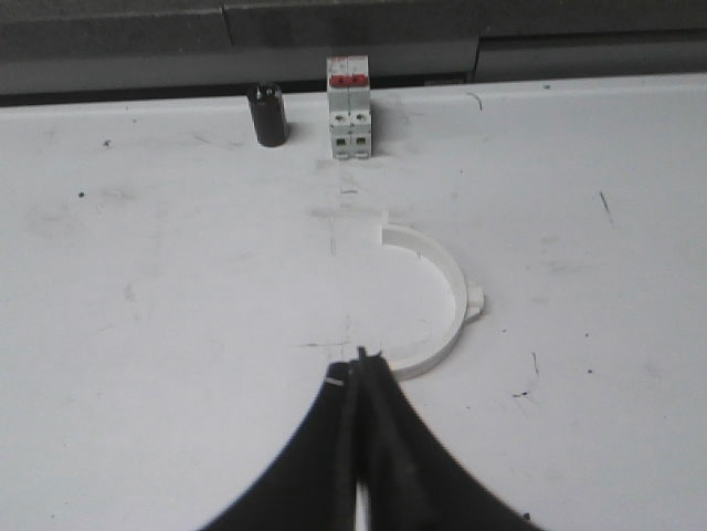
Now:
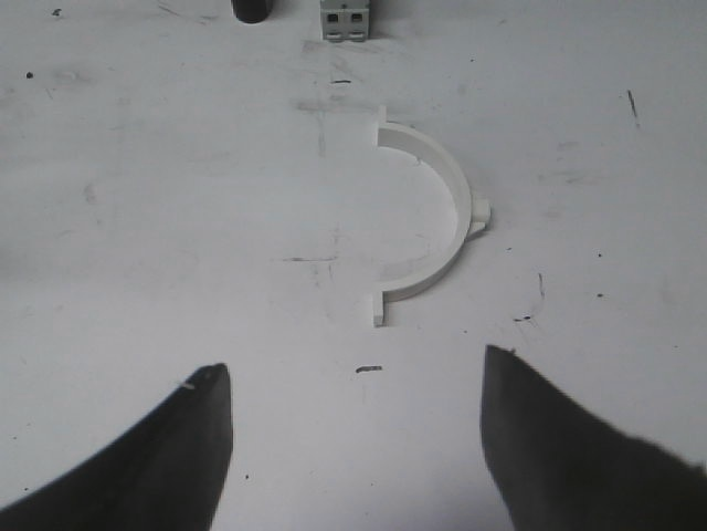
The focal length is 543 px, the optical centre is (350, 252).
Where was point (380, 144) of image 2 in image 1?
[384, 242]
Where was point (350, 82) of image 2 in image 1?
[357, 192]
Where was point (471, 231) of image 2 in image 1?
[467, 316]
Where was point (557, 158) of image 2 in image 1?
[541, 251]
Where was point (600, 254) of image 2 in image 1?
[587, 335]
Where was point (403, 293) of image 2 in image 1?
[409, 373]
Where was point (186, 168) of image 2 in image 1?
[214, 268]
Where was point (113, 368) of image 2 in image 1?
[144, 449]
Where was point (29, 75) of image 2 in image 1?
[81, 195]
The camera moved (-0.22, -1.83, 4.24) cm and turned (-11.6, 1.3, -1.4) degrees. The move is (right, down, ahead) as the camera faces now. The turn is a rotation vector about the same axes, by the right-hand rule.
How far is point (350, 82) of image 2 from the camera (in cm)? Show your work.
Match in image 1: (357, 192)
Lens distortion: small
Corrected for the turn = (357, 192) rotated by (11.6, -1.3, 1.4) degrees = (348, 77)
Disparity in y = 77 - 82 = -5 px, too small to triangulate
Estimated depth ≈ 40.8 cm
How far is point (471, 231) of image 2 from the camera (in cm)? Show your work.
Match in image 1: (467, 316)
Lens distortion: small
Corrected for the turn = (467, 316) rotated by (11.6, -1.3, 1.4) degrees = (453, 208)
Disparity in y = 208 - 231 = -23 px
Pixels from centre = 208 - 252 = -44 px
Depth = (focal length · move down - pixels from centre · move ahead) / disparity = (543 · (-1.83) - (-44) · 4.24) / (-23) = (-993.69 - (-186.56)) / (-23) = -807.13 / (-23) = 35.1 cm
